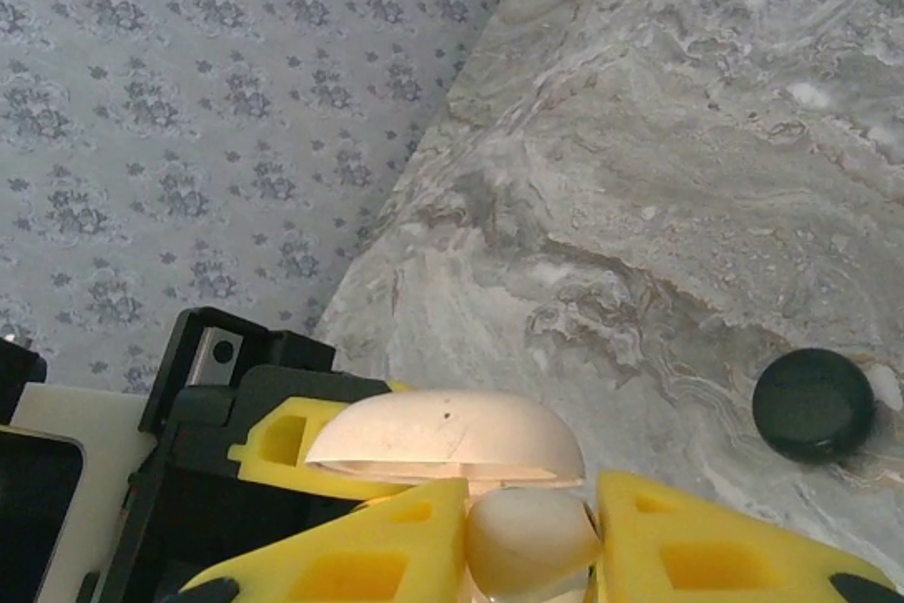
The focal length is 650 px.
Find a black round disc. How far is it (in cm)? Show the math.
Location: (815, 402)
Endpoints: (753, 406), (874, 406)
Span in the image = 874 - 753 = 121 px
Physical span ≈ 4.7 cm
Distance from the camera = focal length · physical span / span in the image = 650 · 4.7 / 121 = 25.2 cm
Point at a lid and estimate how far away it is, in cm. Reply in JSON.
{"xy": [419, 436], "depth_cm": 10.3}
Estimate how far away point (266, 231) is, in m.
0.666
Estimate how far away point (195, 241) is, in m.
0.627
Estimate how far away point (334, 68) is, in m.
0.689
